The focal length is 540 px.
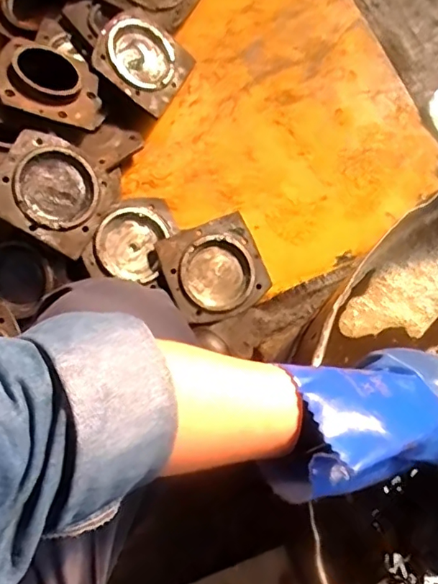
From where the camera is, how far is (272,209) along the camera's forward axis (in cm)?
93.9

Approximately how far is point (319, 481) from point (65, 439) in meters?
0.163

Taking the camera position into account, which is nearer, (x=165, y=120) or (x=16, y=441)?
(x=16, y=441)

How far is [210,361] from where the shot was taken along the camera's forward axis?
0.330m

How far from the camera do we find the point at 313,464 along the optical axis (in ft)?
1.079

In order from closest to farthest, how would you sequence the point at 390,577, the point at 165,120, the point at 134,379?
the point at 134,379, the point at 390,577, the point at 165,120

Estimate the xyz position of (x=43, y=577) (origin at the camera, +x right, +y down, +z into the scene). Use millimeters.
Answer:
(-116, 189, 350)

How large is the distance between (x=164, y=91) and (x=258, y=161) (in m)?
0.213

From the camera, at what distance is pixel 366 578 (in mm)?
484

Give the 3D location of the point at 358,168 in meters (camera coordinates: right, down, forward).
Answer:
(0.240, -0.212, 0.949)

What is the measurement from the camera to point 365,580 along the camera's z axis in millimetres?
484

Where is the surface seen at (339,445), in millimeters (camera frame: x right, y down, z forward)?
(68, 87, 308)

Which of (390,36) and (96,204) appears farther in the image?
(390,36)

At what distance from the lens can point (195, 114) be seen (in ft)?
3.262

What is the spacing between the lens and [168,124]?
99.2 centimetres

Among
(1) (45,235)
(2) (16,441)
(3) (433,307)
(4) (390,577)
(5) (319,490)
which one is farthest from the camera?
(1) (45,235)

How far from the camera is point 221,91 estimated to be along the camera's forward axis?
3.337ft

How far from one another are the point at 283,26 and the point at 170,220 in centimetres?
47.4

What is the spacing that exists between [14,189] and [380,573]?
68.3 cm

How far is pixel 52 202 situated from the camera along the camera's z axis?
82.4 centimetres

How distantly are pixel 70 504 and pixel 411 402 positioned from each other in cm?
22.3

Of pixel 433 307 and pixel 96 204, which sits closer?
pixel 433 307

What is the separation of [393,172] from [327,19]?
347 millimetres
